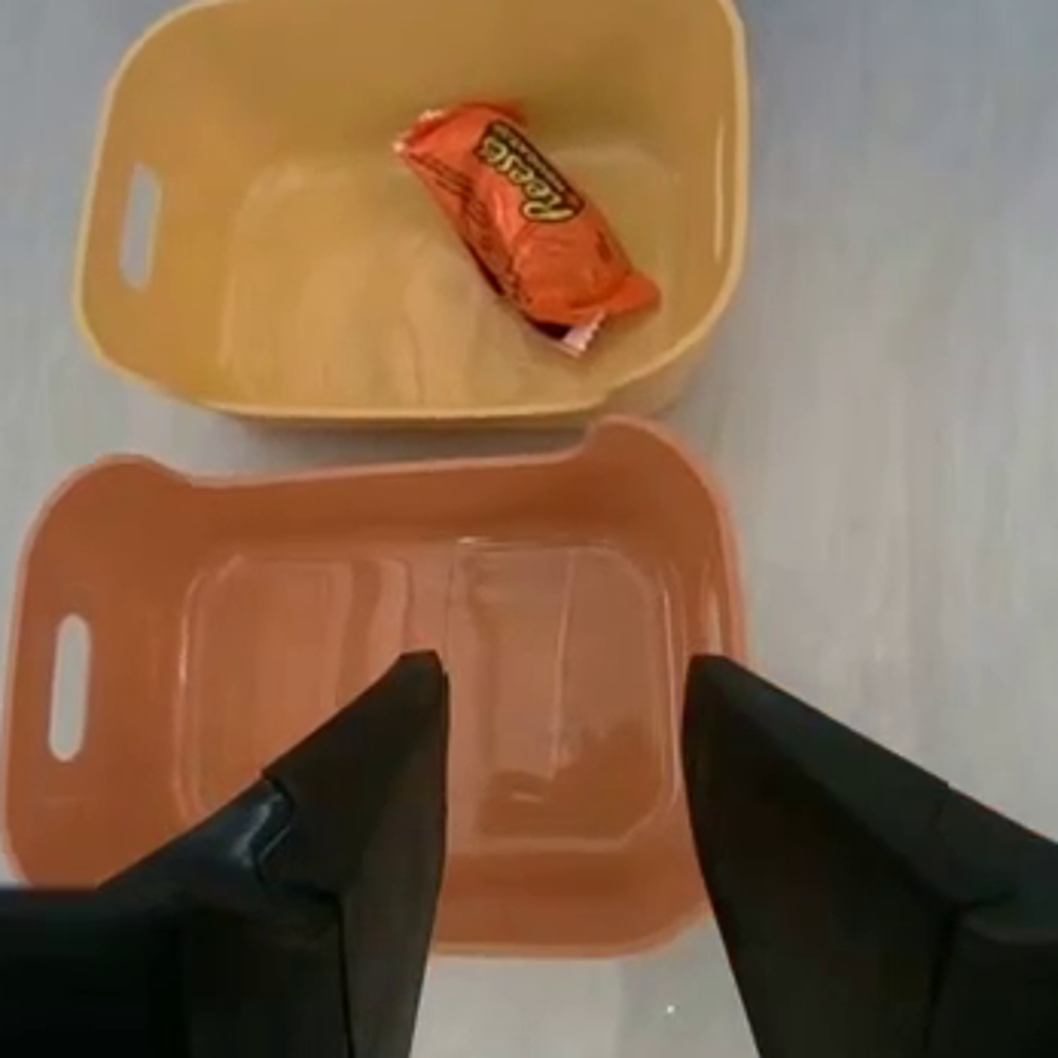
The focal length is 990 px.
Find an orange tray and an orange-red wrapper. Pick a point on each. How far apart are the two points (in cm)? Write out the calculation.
Orange tray: pixel (541, 565), depth ≈ 25.1 cm
Orange-red wrapper: pixel (541, 239), depth ≈ 25.1 cm
Difference in the image plane ≈ 8.3 cm
Depth difference = 25.1 − 25.1 = 0.0 cm
Total distance = √(difference in the image plane² + depth difference²) = √(8.3² + 0.0²) = 8.3 cm
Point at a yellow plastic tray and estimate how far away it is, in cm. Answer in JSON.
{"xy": [291, 300], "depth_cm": 28.4}
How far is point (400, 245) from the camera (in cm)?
28.2
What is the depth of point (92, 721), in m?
0.236
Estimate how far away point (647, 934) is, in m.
0.174
